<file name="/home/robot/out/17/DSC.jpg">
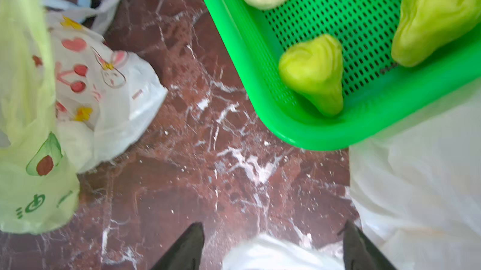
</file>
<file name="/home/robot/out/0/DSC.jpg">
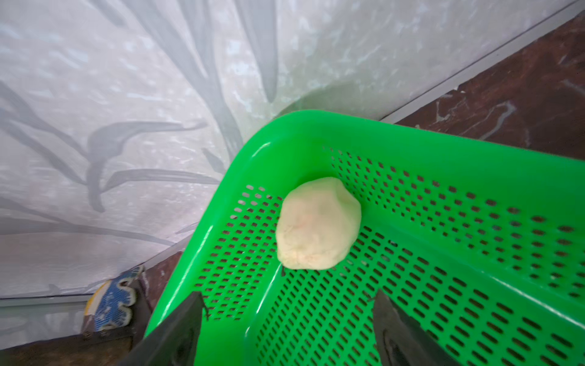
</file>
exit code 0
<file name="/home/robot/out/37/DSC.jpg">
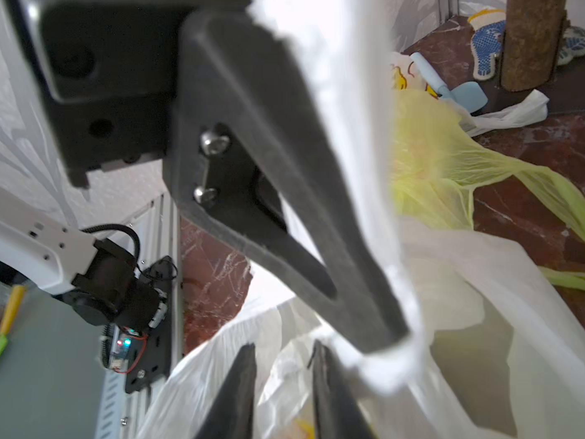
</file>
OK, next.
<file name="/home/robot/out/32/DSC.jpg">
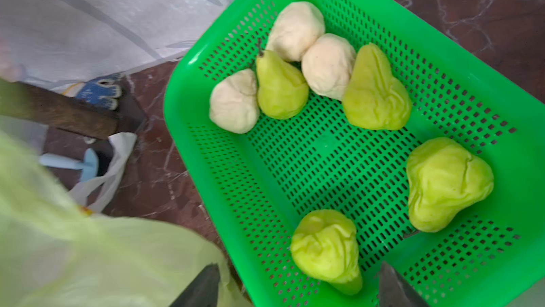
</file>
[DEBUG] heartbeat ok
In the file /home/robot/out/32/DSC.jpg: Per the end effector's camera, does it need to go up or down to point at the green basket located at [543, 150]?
The gripper should go up.
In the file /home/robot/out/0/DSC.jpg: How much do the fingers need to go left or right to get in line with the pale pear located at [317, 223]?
Close to 0.9 inches to the right.
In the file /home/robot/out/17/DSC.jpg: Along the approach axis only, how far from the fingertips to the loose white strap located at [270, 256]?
Close to 3.6 inches.
